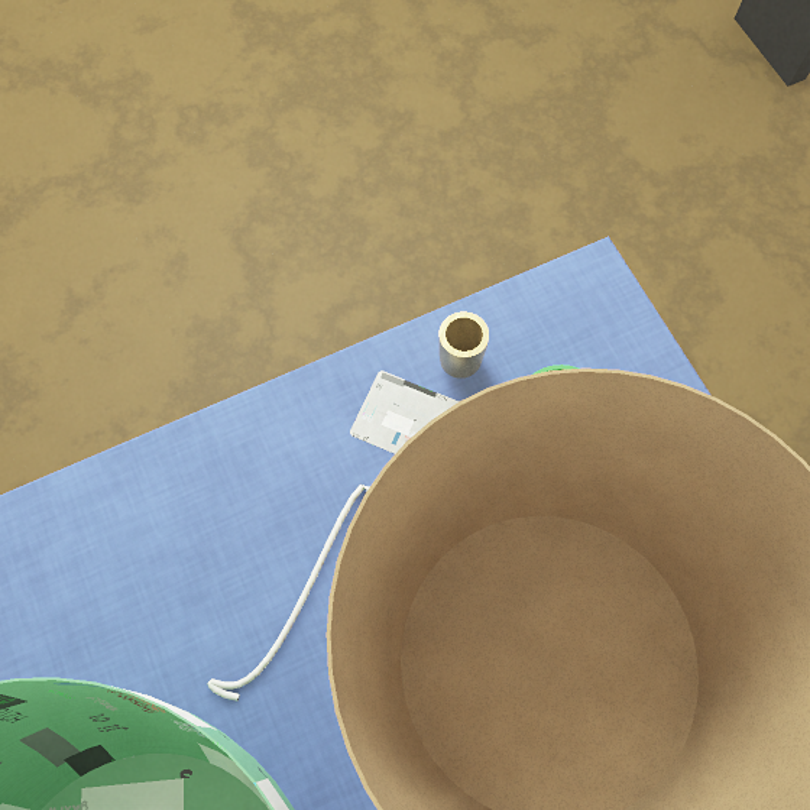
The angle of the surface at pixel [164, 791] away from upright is 90°.
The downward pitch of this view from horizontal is 69°.
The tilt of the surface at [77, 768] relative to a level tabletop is 72°.
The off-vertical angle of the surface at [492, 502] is 10°.
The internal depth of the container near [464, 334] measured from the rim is 0.039 meters.
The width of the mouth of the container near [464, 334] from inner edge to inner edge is 0.026 meters.
